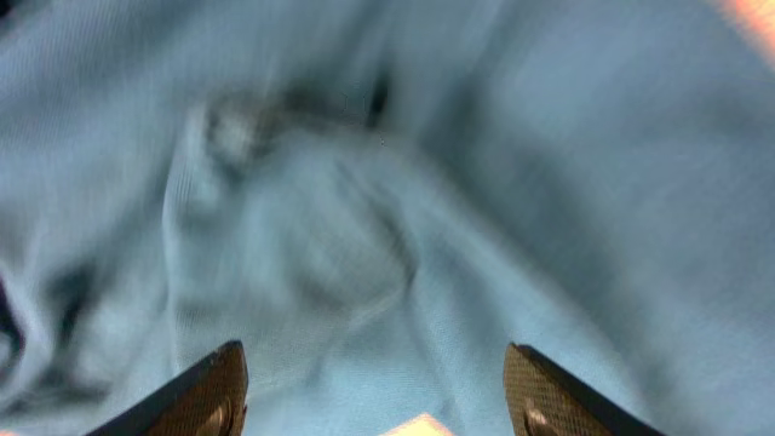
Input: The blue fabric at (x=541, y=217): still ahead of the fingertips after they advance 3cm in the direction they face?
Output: Yes.
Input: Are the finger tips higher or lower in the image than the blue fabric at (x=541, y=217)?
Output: Lower.
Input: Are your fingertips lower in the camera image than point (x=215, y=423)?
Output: No.
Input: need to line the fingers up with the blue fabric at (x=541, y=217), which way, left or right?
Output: Right.
